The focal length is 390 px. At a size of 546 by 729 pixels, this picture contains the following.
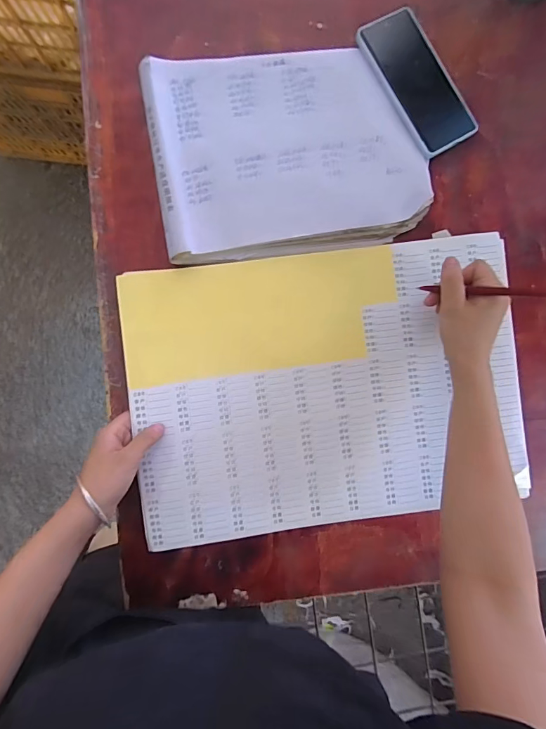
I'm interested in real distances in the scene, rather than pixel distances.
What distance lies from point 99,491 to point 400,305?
374 millimetres

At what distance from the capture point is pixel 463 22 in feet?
1.492

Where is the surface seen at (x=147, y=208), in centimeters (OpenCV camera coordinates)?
(-14.1, -17.6, 43.6)

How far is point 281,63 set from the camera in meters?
0.430

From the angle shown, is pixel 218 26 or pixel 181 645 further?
pixel 218 26

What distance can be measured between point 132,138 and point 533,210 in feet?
1.592

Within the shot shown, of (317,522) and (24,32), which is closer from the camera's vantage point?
(317,522)

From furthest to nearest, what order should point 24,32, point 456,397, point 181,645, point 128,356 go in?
point 24,32
point 128,356
point 456,397
point 181,645

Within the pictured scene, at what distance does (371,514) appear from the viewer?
1.488 feet

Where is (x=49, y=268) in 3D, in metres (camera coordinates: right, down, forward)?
(-0.691, -0.296, 1.208)

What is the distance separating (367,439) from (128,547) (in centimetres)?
30.1

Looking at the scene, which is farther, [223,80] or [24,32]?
[24,32]

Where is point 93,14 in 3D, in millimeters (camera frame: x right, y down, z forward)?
(-201, -392, 431)

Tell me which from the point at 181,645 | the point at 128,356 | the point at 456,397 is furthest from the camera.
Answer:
the point at 128,356

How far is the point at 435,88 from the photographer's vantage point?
44.5 cm

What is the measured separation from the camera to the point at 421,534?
460 mm

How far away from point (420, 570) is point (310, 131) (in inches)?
20.42

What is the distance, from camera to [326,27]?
1.471ft

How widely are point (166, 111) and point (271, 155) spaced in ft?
0.394

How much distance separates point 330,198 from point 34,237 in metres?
1.123

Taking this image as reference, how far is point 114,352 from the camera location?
1.470 ft

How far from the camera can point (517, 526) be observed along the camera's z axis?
33.5 cm

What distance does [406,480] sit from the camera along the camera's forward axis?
1.493 feet
